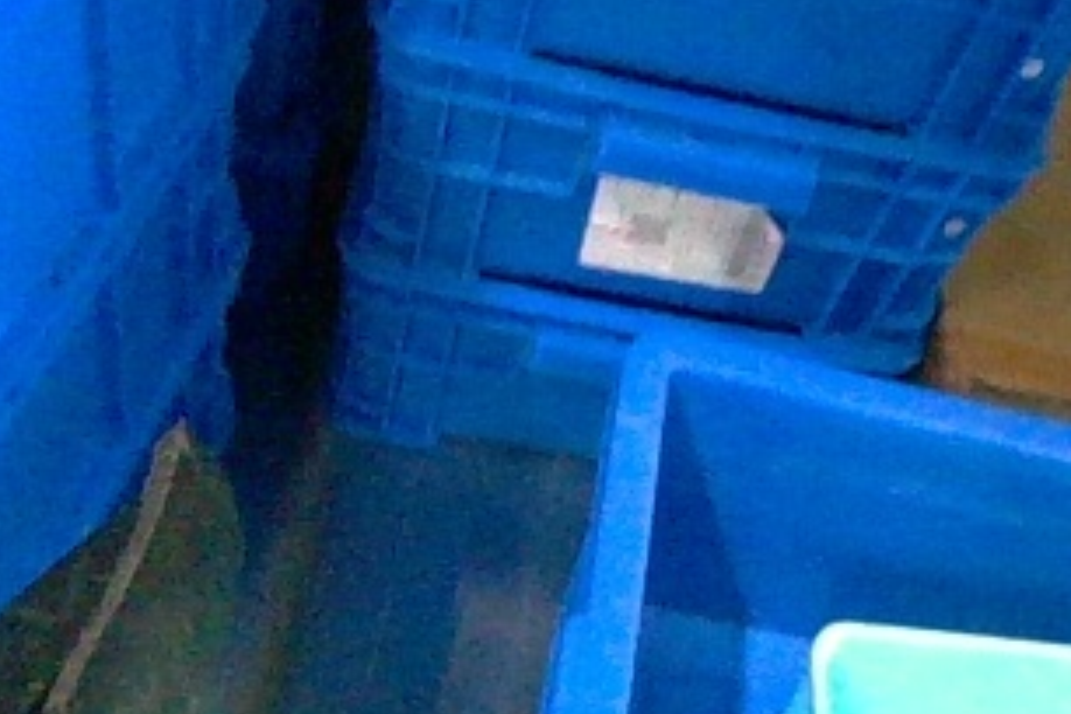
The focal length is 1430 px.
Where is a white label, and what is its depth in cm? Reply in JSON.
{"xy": [663, 232], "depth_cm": 68.3}
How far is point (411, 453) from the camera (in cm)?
80.9
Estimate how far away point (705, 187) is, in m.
0.645
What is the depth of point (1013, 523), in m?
0.545
